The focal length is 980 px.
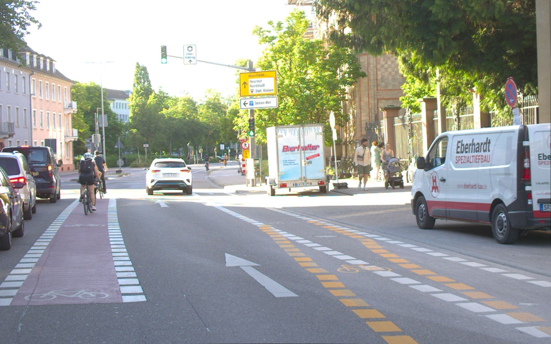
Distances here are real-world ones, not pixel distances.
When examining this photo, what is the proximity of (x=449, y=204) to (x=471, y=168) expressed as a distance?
1.22 metres

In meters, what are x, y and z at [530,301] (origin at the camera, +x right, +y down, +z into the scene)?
(2.70, 1.39, 10.33)

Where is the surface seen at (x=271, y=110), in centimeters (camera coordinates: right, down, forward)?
(-12, -269, 4605)

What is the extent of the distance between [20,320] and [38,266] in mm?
4532

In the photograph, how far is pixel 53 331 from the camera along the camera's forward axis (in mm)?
8745

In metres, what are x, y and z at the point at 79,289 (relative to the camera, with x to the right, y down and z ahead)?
(-2.25, 1.40, 11.44)

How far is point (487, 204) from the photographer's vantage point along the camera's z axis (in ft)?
54.9

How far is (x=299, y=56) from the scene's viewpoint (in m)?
47.5

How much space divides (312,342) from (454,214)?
10.6m

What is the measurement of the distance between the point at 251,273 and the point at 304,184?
22.2 m

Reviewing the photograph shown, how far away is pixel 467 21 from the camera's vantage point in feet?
86.8

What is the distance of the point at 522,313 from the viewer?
963 centimetres

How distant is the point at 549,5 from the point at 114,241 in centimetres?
1321

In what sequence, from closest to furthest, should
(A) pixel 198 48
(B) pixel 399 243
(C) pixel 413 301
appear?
(C) pixel 413 301 → (B) pixel 399 243 → (A) pixel 198 48

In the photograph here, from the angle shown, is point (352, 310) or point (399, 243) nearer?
point (352, 310)

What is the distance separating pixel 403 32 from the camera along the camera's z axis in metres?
26.3

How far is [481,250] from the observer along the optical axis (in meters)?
15.3

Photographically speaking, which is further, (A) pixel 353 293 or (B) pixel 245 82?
(B) pixel 245 82

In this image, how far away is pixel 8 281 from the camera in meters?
12.1

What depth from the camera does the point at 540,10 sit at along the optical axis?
27.2 m

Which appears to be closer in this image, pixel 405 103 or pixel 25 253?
pixel 25 253

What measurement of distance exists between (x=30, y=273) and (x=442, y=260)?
5824mm

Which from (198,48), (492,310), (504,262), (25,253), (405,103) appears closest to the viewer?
(492,310)
